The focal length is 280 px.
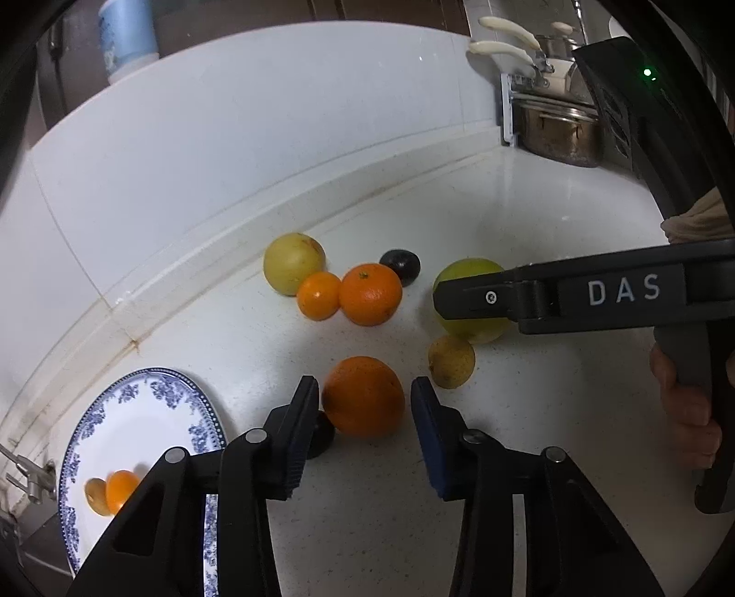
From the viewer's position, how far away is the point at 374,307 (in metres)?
0.17

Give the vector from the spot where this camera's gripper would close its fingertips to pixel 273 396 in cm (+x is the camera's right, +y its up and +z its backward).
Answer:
(-5.5, -1.7, -3.0)

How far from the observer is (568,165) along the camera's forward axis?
0.38 metres

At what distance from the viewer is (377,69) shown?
0.26m

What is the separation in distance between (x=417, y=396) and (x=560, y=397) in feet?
0.30

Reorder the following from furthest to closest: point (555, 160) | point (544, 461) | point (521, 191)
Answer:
1. point (555, 160)
2. point (521, 191)
3. point (544, 461)

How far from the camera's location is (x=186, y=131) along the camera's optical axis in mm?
181

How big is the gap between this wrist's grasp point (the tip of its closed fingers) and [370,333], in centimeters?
5.7

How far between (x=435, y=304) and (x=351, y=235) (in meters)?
0.17

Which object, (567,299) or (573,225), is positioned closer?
(567,299)

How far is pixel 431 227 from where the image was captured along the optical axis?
0.874ft

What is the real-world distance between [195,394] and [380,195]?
30.4 centimetres

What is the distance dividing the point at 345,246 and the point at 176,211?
0.17 meters

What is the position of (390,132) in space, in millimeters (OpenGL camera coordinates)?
(36, 243, -325)

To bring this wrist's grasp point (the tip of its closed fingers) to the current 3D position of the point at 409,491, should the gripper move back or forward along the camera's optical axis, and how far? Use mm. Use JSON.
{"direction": "back", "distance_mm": 21}

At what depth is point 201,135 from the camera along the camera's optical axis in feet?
0.64

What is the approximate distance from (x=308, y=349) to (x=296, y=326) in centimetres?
2.6

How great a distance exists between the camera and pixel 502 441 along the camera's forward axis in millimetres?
116

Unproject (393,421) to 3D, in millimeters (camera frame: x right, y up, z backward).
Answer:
(13, -47, -115)

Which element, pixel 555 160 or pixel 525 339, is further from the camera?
pixel 555 160

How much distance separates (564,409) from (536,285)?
98 millimetres

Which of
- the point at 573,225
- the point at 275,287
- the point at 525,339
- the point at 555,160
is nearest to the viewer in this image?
the point at 525,339

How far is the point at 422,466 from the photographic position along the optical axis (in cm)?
11.7

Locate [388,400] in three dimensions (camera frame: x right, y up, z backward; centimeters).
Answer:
(1.0, -3.7, -11.5)

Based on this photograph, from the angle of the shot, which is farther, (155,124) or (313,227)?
(313,227)

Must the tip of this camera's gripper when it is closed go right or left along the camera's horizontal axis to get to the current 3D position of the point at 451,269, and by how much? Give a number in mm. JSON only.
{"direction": "right", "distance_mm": 47}

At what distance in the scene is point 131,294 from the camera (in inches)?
8.34
